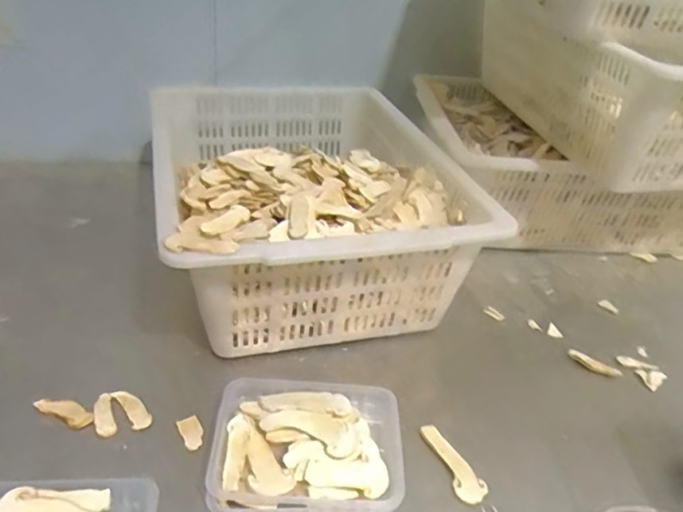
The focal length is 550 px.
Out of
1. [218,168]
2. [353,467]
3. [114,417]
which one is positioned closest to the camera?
[353,467]

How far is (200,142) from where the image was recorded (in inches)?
37.56

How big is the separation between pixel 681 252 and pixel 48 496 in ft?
3.280

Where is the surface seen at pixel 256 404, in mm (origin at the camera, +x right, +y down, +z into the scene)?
(-88, 155, 573)

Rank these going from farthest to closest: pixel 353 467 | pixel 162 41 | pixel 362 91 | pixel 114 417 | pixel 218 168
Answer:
pixel 362 91, pixel 162 41, pixel 218 168, pixel 114 417, pixel 353 467

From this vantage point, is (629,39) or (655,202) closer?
(629,39)

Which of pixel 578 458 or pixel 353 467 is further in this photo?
pixel 578 458

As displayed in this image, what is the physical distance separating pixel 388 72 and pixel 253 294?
27.64 inches

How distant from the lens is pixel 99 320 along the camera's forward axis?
2.234ft

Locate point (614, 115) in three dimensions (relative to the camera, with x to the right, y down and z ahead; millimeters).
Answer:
(349, -179, 702)

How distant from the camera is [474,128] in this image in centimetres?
96.1

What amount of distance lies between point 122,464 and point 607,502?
1.587 feet

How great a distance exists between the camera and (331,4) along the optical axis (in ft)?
3.240

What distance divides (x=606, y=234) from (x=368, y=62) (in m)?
0.573

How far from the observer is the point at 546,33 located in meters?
0.760

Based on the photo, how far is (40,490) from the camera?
48.2 centimetres

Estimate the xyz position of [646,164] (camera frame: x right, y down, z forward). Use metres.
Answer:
(0.399, -0.120, 0.718)

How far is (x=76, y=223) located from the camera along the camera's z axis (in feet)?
2.865

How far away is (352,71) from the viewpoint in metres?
1.130

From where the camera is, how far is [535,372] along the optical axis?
2.341ft

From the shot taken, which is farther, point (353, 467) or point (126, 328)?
point (126, 328)

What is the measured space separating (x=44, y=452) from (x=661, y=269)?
3.033ft

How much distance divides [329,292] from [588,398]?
0.347 m
